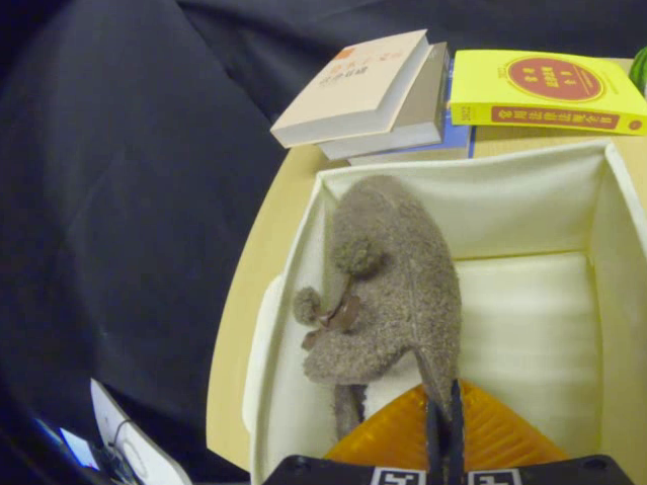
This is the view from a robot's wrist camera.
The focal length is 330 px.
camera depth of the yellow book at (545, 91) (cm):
29
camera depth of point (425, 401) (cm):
11
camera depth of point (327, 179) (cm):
23
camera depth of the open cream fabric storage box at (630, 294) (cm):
11
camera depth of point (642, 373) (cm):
8
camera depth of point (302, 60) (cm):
72
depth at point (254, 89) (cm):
83
